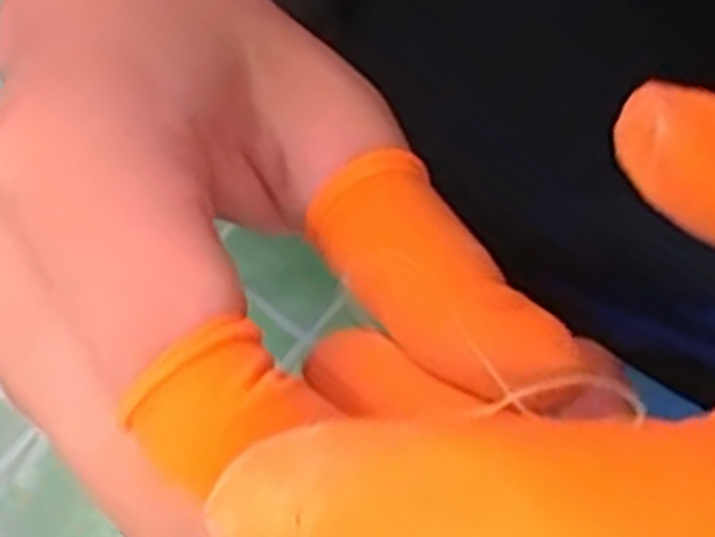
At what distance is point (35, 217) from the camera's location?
0.144 meters

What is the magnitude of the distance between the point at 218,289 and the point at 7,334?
3.5cm

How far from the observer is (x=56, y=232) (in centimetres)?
14.3

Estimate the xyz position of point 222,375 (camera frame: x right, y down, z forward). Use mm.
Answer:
(-17, 14, 135)

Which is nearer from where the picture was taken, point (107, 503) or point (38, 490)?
point (107, 503)

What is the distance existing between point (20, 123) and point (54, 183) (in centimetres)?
1.2

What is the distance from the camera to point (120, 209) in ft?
0.469

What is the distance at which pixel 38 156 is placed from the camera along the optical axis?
0.478 ft

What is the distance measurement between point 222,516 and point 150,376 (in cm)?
2.4

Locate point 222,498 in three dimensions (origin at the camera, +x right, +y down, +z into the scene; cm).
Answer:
(-1.5, 2.6, 12.0)

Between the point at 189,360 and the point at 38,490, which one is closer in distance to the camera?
the point at 189,360

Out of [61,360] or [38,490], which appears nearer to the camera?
[61,360]

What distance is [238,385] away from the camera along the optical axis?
13.5 centimetres

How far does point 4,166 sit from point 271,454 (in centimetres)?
5.9

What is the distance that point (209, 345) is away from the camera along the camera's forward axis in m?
0.136

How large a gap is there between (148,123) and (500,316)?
57 mm

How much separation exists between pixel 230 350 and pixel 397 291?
0.032 metres

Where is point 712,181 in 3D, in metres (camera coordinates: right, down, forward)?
(0.045, -0.011, 0.138)

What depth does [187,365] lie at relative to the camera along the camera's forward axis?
0.441 feet

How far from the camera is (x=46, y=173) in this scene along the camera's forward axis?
14.5 centimetres

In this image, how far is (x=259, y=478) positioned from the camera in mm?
119
